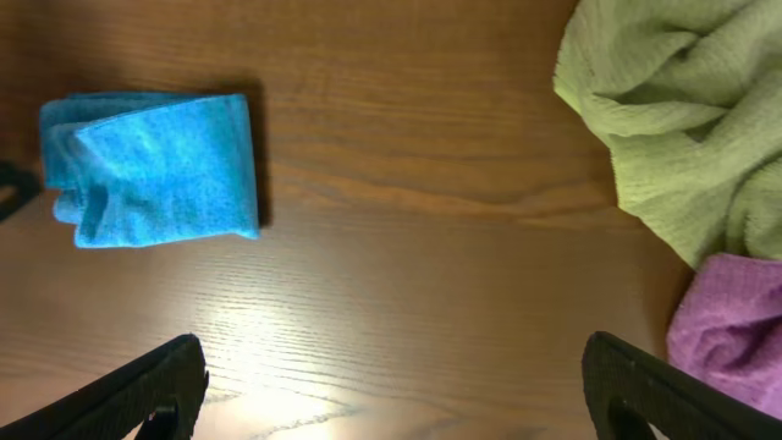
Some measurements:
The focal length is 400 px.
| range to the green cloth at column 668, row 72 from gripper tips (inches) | 12 |
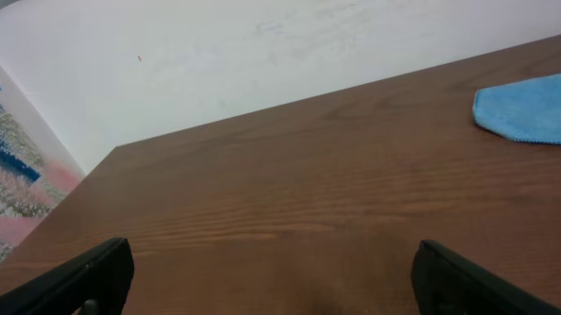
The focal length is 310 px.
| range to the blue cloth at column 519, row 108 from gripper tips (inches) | 17 |
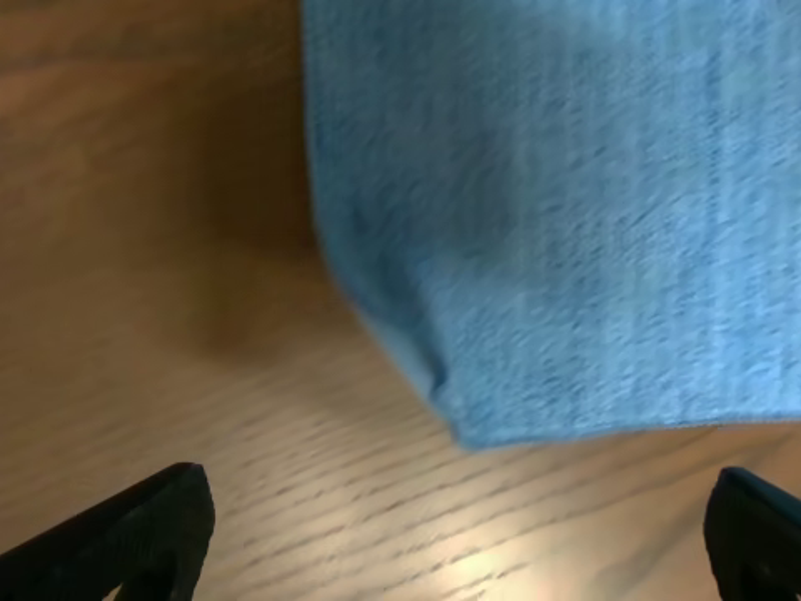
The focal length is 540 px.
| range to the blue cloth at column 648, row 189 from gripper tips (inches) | 5 |
